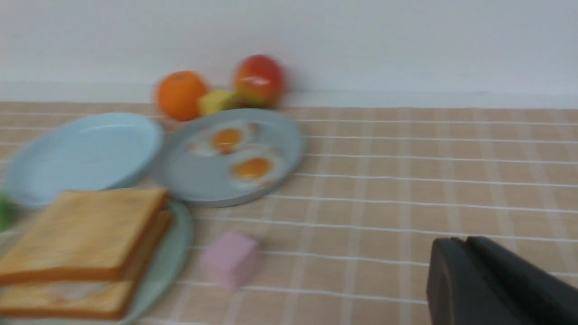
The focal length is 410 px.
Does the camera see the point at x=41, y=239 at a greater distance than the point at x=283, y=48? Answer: no
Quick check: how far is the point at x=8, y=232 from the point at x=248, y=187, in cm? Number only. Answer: 26.4
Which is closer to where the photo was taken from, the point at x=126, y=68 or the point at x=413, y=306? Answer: point at x=413, y=306
